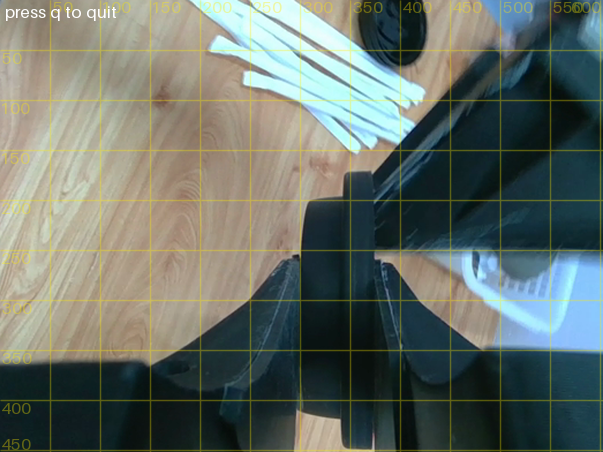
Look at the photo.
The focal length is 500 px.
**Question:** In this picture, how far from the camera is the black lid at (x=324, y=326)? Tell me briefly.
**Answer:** 0.133 meters.

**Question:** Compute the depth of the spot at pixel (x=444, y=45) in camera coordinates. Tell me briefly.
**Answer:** 0.604 meters or so.

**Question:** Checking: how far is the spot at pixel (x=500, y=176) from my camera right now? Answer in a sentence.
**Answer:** The depth is 0.143 meters.

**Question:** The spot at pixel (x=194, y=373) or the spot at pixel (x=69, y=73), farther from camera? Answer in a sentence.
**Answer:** The spot at pixel (x=69, y=73) is deeper.

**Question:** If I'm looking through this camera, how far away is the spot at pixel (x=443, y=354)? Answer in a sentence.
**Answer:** That's 0.078 meters.

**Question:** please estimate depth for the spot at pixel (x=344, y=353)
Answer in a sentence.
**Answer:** It's roughly 0.128 meters from the lens.

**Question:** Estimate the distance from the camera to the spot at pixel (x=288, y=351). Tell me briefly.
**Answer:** About 0.113 meters.

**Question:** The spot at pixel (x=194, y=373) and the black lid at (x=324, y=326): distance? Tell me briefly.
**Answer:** ~0.064 meters

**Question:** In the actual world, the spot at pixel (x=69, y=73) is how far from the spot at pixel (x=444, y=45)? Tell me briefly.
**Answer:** Estimated: 0.441 meters.

